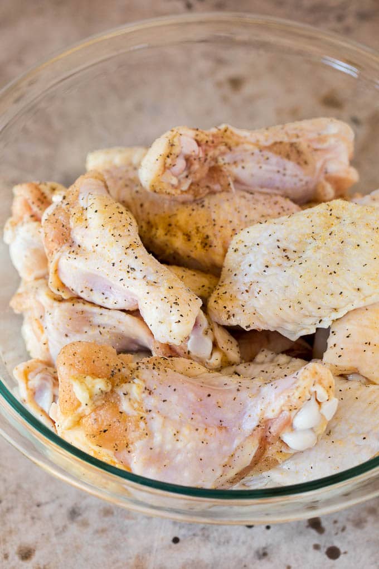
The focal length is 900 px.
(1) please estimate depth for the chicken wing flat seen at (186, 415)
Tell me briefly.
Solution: 31.5cm or so.
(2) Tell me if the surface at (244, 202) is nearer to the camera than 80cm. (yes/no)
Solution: Yes.
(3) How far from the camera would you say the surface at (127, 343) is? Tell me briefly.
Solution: Depth: 35.5cm.
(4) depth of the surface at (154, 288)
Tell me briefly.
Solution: Estimated at 32.8cm.
